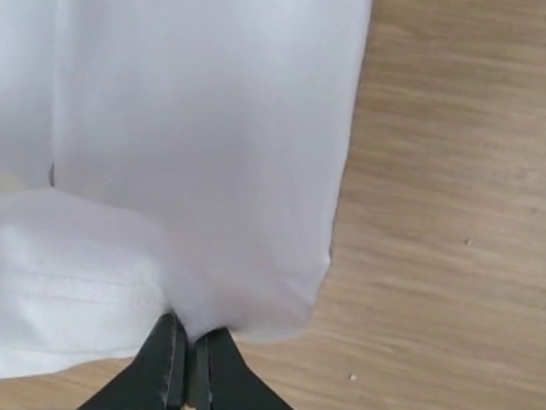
Prompt: Looking at this photo, what's the depth of the surface at [5, 2]?
A. 9.2 centimeters
B. 15.7 centimeters
C. 26.7 centimeters
D. 5.4 centimeters
Response: C

Prompt: Which is the more faraway one, the surface at [156, 398] or the surface at [251, 203]?
A. the surface at [156, 398]
B. the surface at [251, 203]
Response: B

Prompt: Depth-wise, which is further back, the surface at [217, 389] or the surface at [241, 145]?
A. the surface at [241, 145]
B. the surface at [217, 389]
Response: A

Prompt: What's the distance from my viewpoint to the surface at [430, 124]?
A. 16.1 centimeters
B. 25.4 centimeters
C. 10.3 centimeters
Response: B

Prompt: How far does the surface at [333, 99] lie from the point of view of this shot?
A. 15.0 centimeters
B. 43.9 centimeters
C. 25.6 centimeters
D. 8.7 centimeters
Response: C

